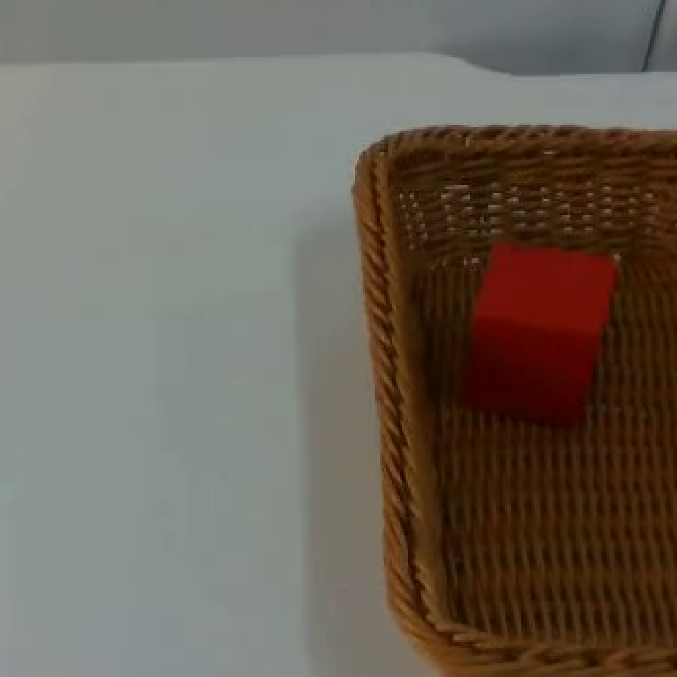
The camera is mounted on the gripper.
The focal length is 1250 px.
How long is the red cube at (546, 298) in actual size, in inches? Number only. 2.7
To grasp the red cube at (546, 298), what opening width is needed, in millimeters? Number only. 48
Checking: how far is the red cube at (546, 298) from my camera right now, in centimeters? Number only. 49.5
